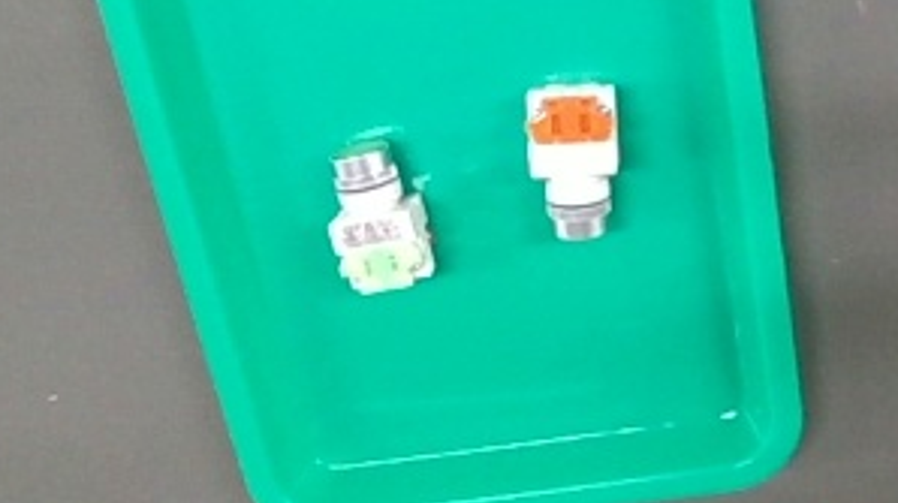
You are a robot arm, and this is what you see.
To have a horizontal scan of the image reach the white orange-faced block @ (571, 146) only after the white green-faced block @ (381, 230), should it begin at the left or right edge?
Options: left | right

left

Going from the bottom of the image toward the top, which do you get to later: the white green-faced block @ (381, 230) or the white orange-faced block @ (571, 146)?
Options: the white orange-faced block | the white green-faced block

the white orange-faced block

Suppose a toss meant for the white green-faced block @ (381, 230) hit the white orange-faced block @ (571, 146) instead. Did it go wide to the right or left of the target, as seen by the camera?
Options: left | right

right

